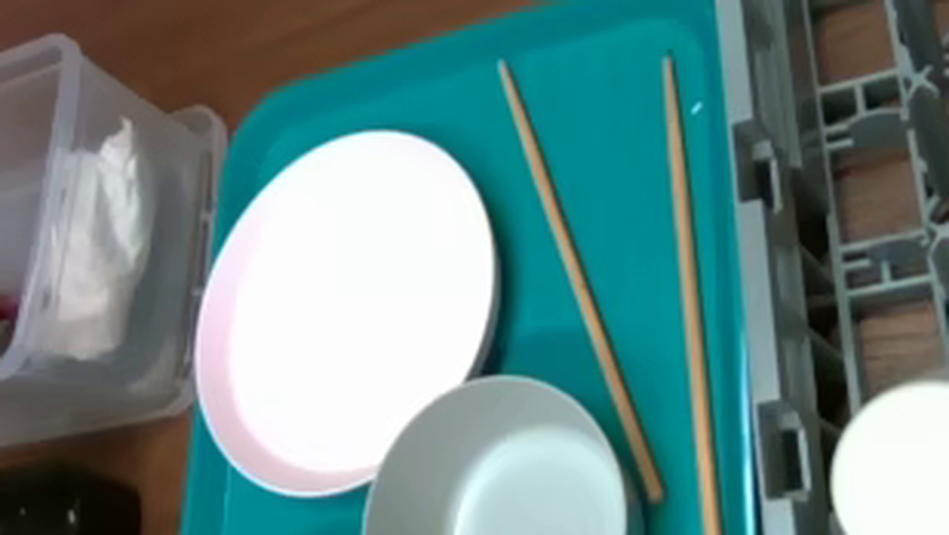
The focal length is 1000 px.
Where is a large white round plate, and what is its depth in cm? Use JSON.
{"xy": [345, 312], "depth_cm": 50.8}
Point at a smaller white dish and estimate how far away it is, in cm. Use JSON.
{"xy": [502, 521], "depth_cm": 43.6}
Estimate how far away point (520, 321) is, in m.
0.464
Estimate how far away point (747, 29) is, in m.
0.338
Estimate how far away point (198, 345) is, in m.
0.522
